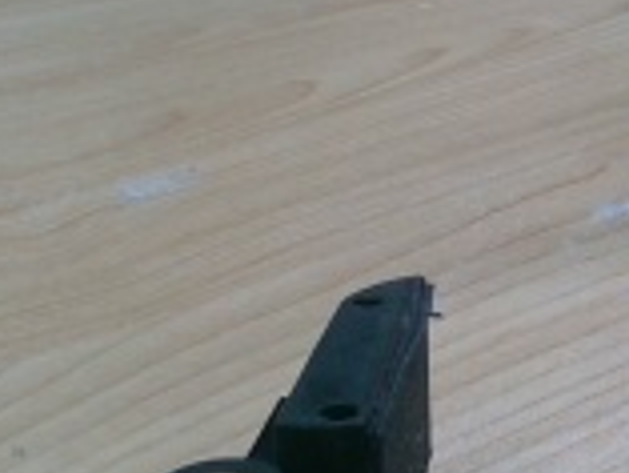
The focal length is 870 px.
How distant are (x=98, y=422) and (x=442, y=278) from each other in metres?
0.080

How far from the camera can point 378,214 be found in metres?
0.228

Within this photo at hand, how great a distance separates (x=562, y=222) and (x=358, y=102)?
90 millimetres

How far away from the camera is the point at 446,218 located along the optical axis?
0.735 ft

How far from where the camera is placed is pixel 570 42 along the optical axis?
306 millimetres

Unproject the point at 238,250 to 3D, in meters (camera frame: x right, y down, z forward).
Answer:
(-0.017, 0.004, 0.222)

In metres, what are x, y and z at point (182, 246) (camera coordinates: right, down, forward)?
(-0.031, 0.003, 0.227)

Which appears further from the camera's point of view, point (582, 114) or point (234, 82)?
point (234, 82)

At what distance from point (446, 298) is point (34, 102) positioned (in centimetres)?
16.3

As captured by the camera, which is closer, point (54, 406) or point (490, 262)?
point (54, 406)

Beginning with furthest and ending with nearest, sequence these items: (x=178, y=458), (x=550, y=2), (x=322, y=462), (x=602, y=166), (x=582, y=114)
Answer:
(x=550, y=2) > (x=582, y=114) > (x=602, y=166) > (x=178, y=458) > (x=322, y=462)

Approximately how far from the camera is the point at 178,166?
0.259m

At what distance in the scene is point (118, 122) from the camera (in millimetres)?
285

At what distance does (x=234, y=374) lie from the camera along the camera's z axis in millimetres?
186

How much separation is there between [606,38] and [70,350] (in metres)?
0.213

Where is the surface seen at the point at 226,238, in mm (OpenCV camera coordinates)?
(-20, 1, 227)

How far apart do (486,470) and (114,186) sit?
0.140 m

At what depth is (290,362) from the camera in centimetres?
18.6

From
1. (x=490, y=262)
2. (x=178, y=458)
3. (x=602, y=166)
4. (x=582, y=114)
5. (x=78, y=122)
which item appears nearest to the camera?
(x=178, y=458)

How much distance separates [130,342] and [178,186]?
0.205 ft

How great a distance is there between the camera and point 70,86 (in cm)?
30.9

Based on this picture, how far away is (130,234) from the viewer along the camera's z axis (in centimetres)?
23.3
